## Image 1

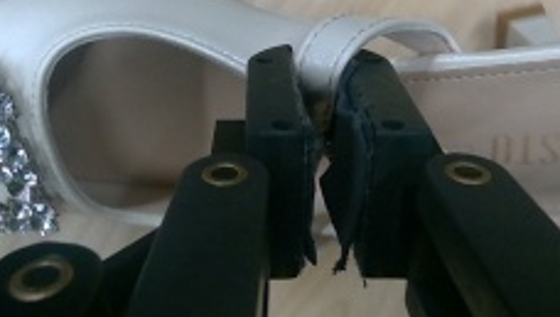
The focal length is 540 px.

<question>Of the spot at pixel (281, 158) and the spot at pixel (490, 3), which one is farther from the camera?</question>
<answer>the spot at pixel (490, 3)</answer>
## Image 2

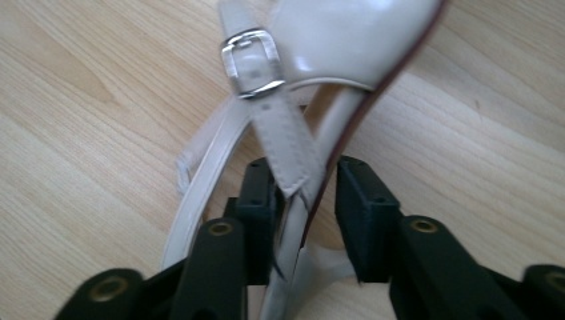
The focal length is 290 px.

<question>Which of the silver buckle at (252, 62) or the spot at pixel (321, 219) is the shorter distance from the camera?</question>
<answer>the silver buckle at (252, 62)</answer>
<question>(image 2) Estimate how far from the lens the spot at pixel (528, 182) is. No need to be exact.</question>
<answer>0.14 metres</answer>
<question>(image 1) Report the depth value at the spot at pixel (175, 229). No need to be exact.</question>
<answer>0.07 metres</answer>
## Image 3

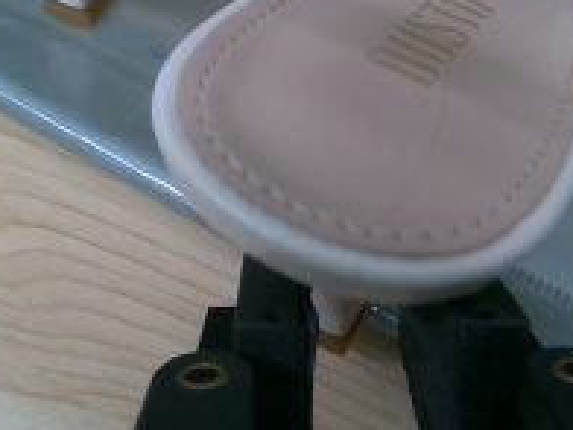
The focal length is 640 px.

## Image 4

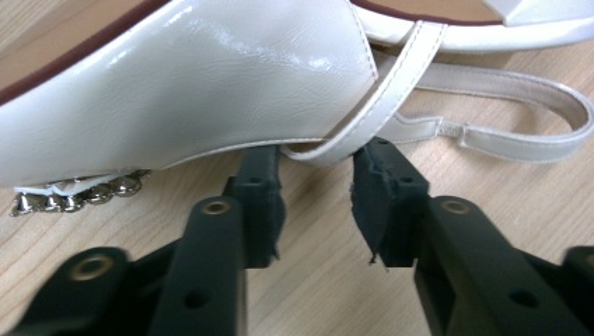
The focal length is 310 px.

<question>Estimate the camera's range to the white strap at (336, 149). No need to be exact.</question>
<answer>0.09 metres</answer>
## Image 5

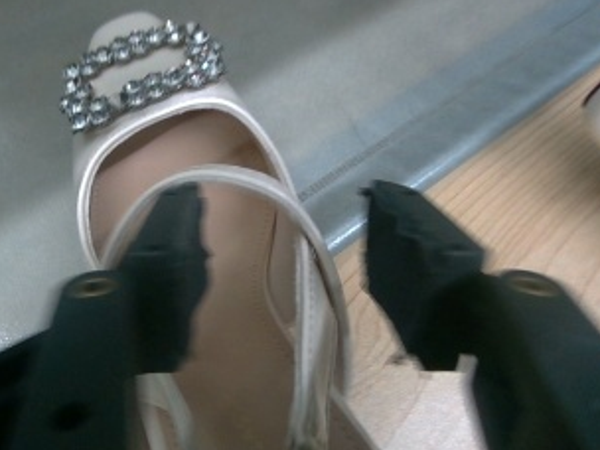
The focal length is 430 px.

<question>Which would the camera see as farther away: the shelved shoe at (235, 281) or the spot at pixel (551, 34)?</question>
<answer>the spot at pixel (551, 34)</answer>
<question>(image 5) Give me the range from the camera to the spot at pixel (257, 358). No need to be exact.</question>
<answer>0.16 metres</answer>
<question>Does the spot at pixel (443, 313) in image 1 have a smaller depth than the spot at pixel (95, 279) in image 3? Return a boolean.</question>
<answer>true</answer>
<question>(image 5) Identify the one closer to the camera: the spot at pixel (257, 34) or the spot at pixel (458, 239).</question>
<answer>the spot at pixel (458, 239)</answer>
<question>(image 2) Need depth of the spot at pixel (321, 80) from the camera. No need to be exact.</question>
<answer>0.08 metres</answer>
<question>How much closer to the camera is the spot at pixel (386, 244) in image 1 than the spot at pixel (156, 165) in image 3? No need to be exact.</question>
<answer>0.07 metres</answer>
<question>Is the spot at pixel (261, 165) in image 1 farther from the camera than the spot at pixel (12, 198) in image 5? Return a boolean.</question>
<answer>false</answer>
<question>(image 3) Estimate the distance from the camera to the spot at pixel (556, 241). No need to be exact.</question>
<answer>0.15 metres</answer>
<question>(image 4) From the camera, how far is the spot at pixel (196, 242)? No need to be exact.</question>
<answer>0.06 metres</answer>
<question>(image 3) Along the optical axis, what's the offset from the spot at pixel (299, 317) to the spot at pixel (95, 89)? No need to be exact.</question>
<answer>0.09 metres</answer>
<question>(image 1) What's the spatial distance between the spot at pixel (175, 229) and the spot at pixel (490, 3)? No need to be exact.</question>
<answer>0.16 metres</answer>
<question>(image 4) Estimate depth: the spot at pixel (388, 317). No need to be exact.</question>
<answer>0.13 metres</answer>
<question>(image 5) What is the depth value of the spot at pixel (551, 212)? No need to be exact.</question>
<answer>0.19 metres</answer>
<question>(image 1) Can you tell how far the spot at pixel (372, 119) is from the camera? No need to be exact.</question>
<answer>0.09 metres</answer>
